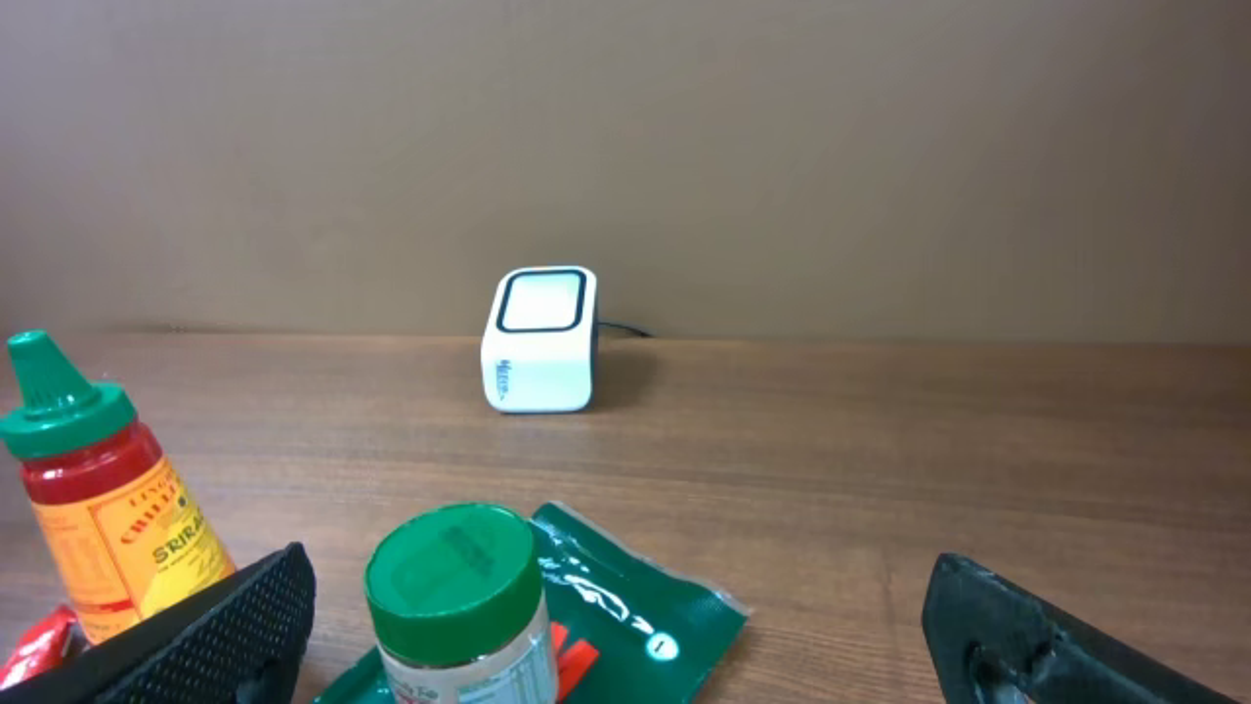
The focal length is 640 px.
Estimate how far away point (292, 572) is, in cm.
8.9
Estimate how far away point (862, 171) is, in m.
0.544
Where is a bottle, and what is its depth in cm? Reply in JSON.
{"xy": [137, 548], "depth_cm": 25.6}
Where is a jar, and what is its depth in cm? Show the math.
Position in the image: (454, 579)
Endpoints: (375, 624), (543, 597)
Size in pixels = sqrt((543 - 375)^2 + (624 - 597)^2) = 170 px
Physical size ≈ 6.0 cm
Distance from the camera = focal length * physical size / size in pixels = 640 * 6.0 / 170 = 22.6 cm
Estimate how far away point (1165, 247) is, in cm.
52.5
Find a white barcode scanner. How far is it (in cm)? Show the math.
Position in the image: (540, 339)
Endpoints: (483, 339), (597, 339)
Size in pixels = 597 - 483 = 114 px
Physical size ≈ 9.3 cm
Distance from the camera = focal length * physical size / size in pixels = 640 * 9.3 / 114 = 52.2 cm
